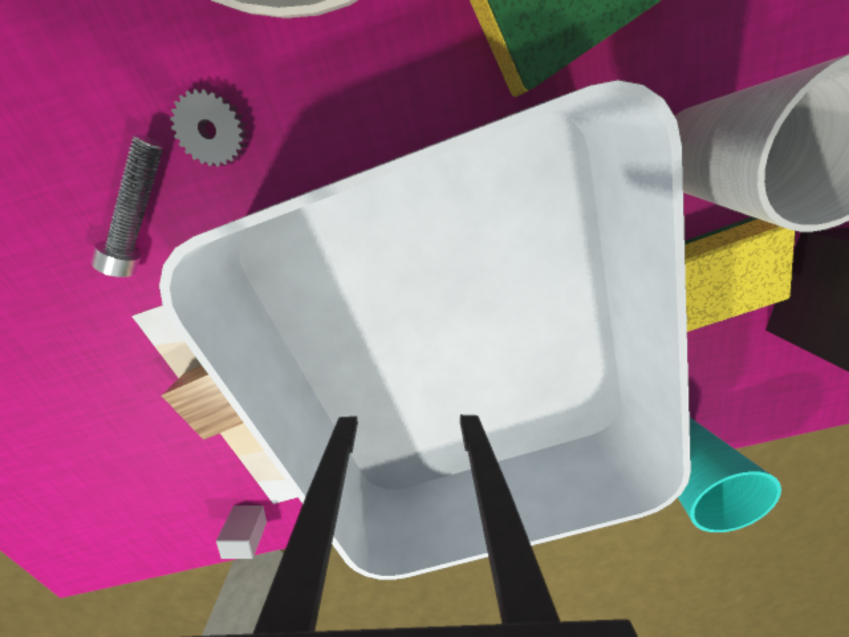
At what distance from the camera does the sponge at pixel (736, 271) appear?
0.256 m
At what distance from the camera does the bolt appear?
0.233 m
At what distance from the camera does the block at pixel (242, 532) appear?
0.351 m
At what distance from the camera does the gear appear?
0.222 m
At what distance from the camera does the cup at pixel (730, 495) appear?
0.317 m
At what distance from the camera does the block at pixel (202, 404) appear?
0.284 m
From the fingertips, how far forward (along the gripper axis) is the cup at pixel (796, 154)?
0.105 m
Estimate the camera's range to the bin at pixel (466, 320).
0.294 m
